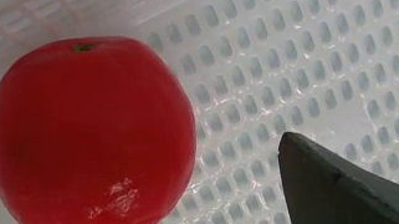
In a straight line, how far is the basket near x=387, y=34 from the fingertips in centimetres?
The basket near x=387, y=34 is 15.4 cm away.
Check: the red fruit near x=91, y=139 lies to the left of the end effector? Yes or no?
yes
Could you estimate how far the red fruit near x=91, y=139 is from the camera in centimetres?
The depth is 14.7 cm.
